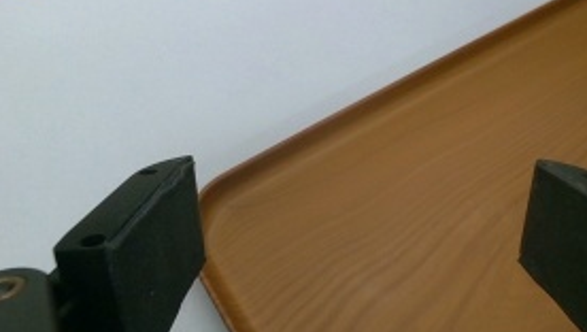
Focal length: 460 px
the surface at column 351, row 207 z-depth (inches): 9
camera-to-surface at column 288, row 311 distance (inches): 8
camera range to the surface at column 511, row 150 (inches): 10
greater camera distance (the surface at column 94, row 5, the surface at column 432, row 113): surface at column 94, row 5
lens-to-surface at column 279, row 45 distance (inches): 12
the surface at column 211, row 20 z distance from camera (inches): 12
